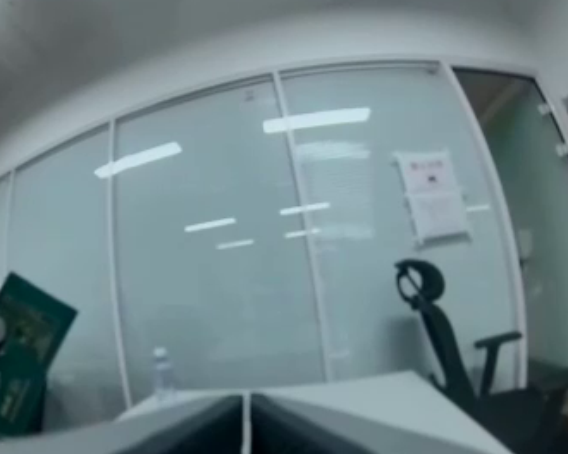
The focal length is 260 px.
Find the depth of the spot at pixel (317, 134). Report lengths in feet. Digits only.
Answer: 4.6
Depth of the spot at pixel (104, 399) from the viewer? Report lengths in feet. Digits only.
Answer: 3.4
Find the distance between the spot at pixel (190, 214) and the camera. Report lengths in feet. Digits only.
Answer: 4.3
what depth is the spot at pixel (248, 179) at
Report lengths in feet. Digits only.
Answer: 4.4
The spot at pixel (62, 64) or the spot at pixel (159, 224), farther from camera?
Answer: spot at pixel (62, 64)
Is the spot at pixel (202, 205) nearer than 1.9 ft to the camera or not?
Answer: no
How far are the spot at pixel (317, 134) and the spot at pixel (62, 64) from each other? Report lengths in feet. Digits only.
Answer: 8.1
